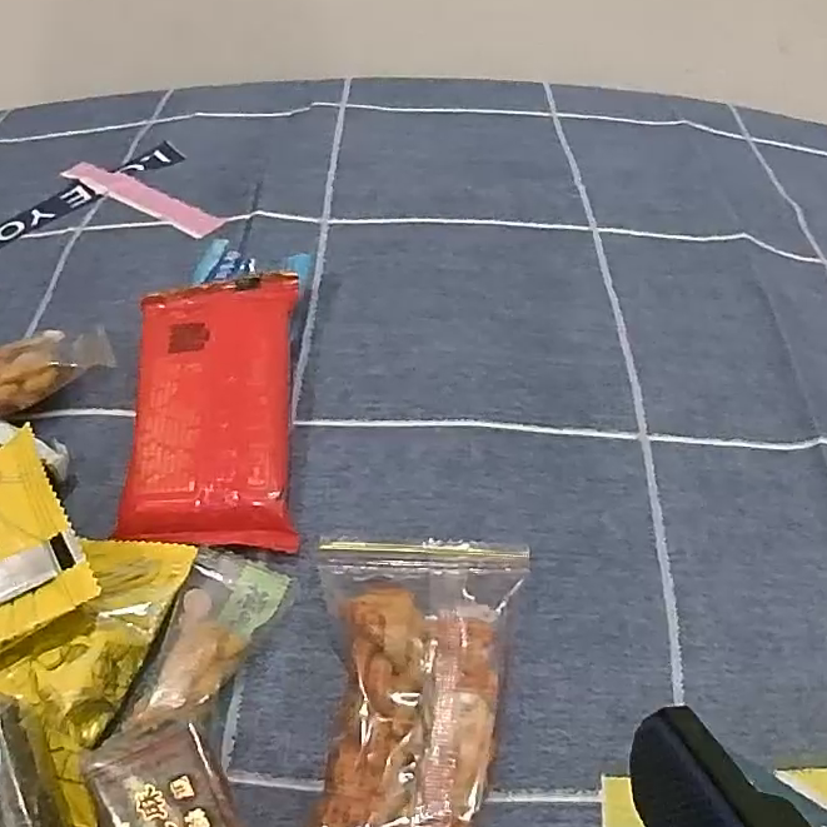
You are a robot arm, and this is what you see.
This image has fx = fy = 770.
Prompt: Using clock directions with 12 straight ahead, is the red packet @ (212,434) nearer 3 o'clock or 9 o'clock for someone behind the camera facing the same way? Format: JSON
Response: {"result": "9 o'clock"}

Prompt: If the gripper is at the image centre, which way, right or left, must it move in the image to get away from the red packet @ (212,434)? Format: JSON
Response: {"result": "right"}

